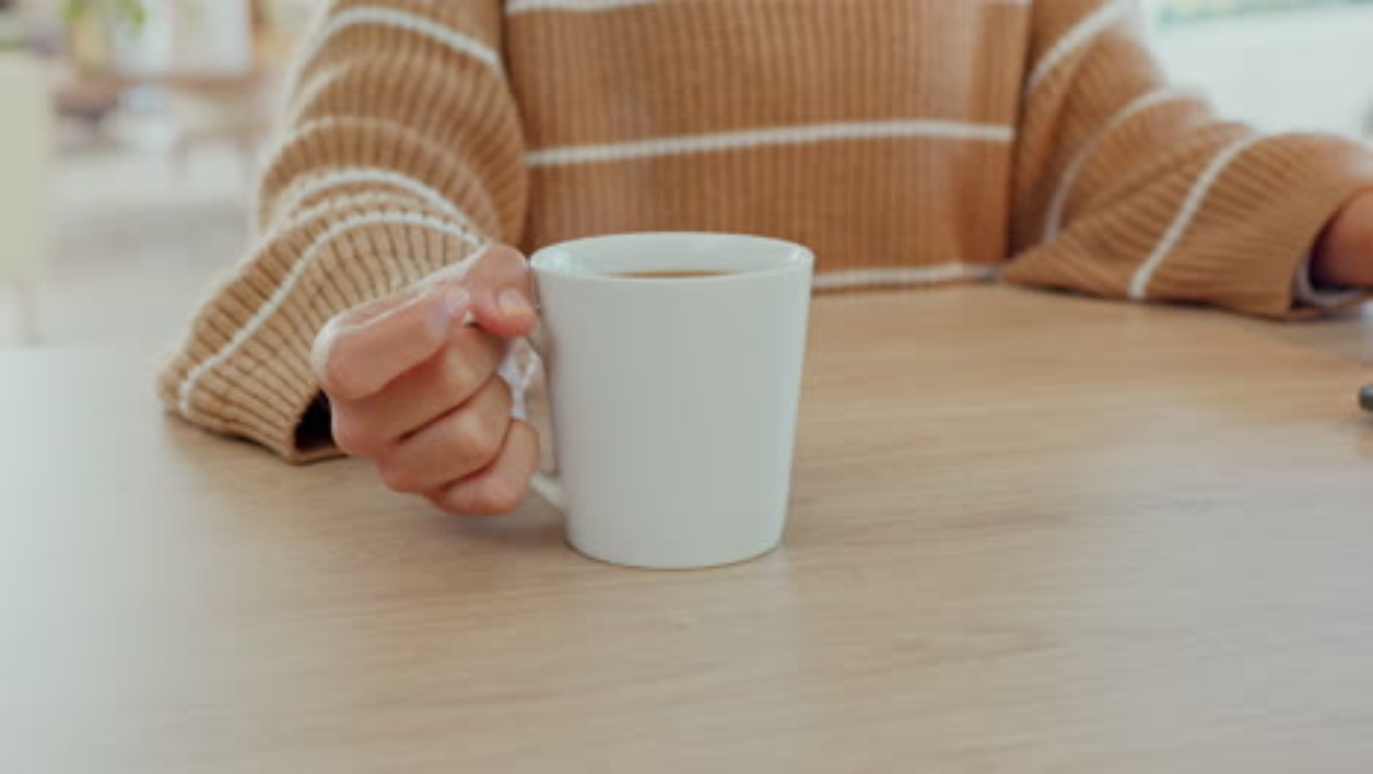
what is distance between the spot at (101, 611) and the white ceramic mug at (673, 394)
In mm, please. Roughly is fine. Tell me briefly. -> Roughly 188 millimetres.
How far away does the white ceramic mug at (673, 394) sit from the point where this was shot? In mm, please. Roughly is fine. Answer in a sentence. -> It's 651 millimetres away.
How far from the camera would you say the mug rim at (726, 274) is? In mm, please. Roughly is fine. Answer in a sentence. -> It's 687 millimetres away.
i need the depth for the spot at (101, 611)
In mm, please. Roughly is fine. Answer in a sentence. -> I'd estimate 654 millimetres.
How far off is the spot at (966, 646) from whoever took this picture? In mm, please. Roughly is fine. Tell me briefly. -> Around 614 millimetres.
Find the depth of the spot at (538, 623). In mm, please. Roughly is fine. Answer in a sentence. -> Its depth is about 636 millimetres.
the depth at the spot at (638, 631)? In mm, please. Roughly is fine. Tell me briefly. -> Estimated at 627 millimetres.
